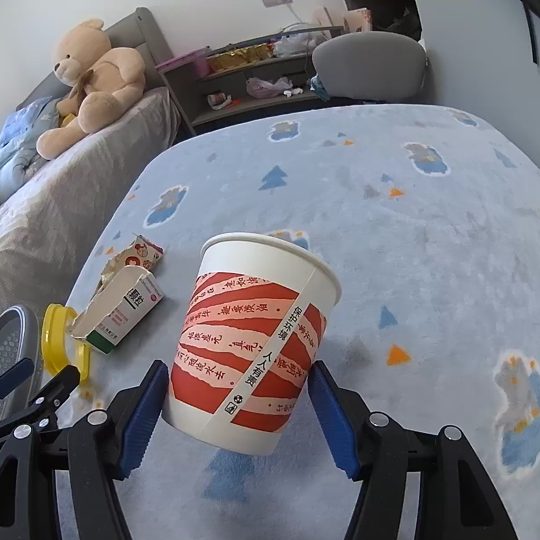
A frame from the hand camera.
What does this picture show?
A two-fingered gripper holds a patterned paper cup above a surface covered in pale blue fabric, with a bed in the background.
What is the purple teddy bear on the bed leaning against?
The teddy bear on the bed is tan, not purple, and it is leaning against the grey headboard.
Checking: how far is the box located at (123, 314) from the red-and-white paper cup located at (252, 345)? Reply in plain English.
As the crow flies, the box located at (123, 314) to the red-and-white paper cup located at (252, 345) is 15.5cm.
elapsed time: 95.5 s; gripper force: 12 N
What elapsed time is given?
95.5 s
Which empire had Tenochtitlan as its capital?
The Aztec Empire
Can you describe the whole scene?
A black gripper with blue pads holds a red and white paper cup over a light blue cloth printed with trees and other shapes. An opened carton and a yellow object lie to the left. Behind them are a bed with a large teddy bear, a cluttered shelf unit and a grey chair back.
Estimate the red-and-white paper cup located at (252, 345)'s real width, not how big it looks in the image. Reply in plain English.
The red-and-white paper cup located at (252, 345) is approximately 5.5cm in width.
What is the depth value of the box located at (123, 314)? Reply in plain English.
In camera coordinates, the box located at (123, 314) has a depth of 21.2cm.
